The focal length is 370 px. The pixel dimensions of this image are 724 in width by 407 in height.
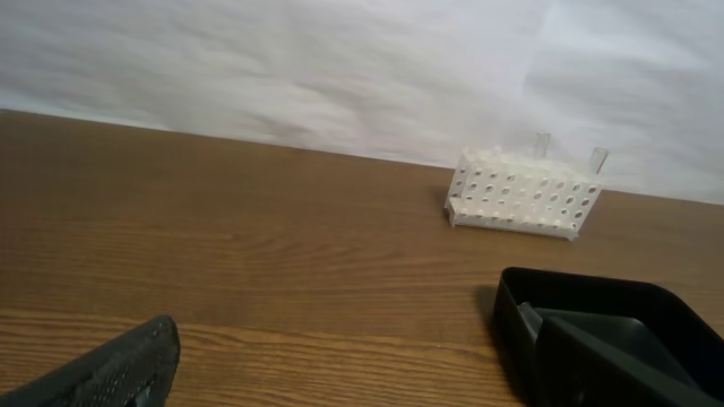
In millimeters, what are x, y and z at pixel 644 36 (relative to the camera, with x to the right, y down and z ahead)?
(433, -252, 544)

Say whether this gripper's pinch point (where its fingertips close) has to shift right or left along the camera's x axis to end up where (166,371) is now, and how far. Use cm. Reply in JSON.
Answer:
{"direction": "left", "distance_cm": 4.8}

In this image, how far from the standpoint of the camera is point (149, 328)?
0.279 ft

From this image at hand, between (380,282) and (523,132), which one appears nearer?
(380,282)

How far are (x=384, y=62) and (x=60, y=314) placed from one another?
0.493 m

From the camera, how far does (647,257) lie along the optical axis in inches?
19.53

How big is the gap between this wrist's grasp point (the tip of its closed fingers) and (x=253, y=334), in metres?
0.227

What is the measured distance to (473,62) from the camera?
1.839ft

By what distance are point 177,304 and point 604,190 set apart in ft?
2.382

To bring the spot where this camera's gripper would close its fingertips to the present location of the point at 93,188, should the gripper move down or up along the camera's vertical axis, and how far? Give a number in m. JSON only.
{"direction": "up", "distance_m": 0.056}

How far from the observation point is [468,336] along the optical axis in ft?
1.077

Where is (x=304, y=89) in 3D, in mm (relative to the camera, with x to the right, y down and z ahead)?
(-80, -182, 577)

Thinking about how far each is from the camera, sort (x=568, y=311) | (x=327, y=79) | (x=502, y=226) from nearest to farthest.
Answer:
1. (x=568, y=311)
2. (x=502, y=226)
3. (x=327, y=79)

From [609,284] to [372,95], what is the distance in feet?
1.331

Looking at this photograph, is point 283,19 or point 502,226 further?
point 283,19

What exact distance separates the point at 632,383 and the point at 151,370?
100mm

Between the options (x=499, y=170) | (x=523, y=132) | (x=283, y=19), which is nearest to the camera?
(x=499, y=170)

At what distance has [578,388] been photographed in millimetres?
78

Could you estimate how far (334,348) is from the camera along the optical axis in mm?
295

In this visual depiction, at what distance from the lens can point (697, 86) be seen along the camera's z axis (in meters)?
0.583

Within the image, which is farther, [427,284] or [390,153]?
[390,153]

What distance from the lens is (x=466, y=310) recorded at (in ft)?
1.170

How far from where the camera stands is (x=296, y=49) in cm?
54.6

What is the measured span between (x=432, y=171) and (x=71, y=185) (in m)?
0.510

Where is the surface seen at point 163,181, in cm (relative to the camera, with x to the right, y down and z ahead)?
(-24.8, -3.0, 47.0)

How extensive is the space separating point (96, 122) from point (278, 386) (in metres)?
0.556

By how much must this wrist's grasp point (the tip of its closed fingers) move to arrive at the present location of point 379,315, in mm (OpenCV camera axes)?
(22, 65, 235)
